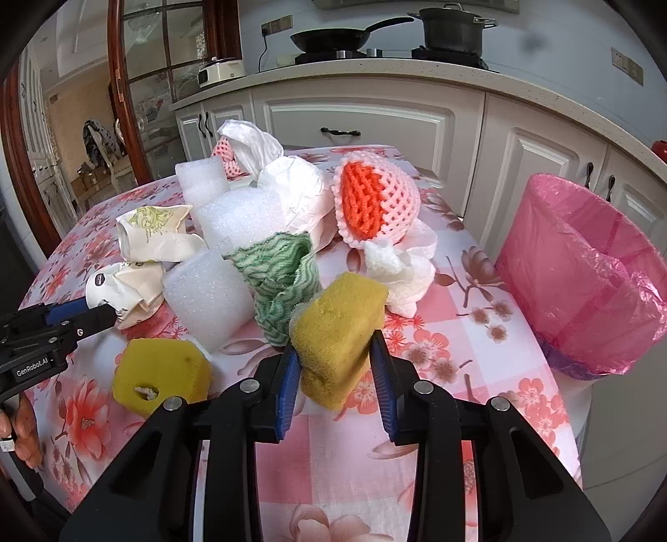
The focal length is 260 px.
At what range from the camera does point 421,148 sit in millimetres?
532

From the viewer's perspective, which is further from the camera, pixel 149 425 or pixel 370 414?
pixel 370 414

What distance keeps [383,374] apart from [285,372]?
0.119 ft

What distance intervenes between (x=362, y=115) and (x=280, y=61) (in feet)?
2.207

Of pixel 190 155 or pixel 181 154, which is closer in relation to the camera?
pixel 190 155

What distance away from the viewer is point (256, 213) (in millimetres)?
170

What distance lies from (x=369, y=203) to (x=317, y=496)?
19.6 centimetres

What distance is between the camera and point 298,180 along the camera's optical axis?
0.631ft

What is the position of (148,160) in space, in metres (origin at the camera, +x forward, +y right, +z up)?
(1.157, -1.153, 0.707)

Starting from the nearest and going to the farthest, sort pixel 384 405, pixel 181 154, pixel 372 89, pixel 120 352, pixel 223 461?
1. pixel 223 461
2. pixel 384 405
3. pixel 120 352
4. pixel 372 89
5. pixel 181 154

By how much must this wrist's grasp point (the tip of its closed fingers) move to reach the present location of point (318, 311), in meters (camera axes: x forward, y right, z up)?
(-0.018, -0.008, 0.021)

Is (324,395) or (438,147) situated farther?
(438,147)

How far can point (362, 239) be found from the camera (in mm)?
195

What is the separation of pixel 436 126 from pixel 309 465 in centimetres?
61.5

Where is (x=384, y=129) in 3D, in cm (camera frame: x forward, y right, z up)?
(55.3, 12.1, 35.8)

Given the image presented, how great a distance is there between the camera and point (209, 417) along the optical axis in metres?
0.066

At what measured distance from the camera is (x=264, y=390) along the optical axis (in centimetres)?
7.9

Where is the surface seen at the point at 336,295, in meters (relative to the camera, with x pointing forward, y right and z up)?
(0.117, 0.000, -0.009)

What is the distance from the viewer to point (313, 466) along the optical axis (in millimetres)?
111

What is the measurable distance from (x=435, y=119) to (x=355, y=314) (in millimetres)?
550

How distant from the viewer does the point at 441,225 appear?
10.19 inches

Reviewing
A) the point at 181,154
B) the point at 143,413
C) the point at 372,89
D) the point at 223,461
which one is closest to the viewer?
the point at 223,461

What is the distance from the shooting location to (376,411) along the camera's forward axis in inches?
5.23

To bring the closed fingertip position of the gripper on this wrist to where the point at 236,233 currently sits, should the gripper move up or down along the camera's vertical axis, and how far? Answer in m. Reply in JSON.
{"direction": "up", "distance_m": 0.065}

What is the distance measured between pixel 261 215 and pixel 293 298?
73 millimetres

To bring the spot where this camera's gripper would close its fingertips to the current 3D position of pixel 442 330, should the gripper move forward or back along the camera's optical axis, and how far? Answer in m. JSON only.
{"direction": "forward", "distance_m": 0.039}

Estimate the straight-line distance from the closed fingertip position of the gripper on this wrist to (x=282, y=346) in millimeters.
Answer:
48
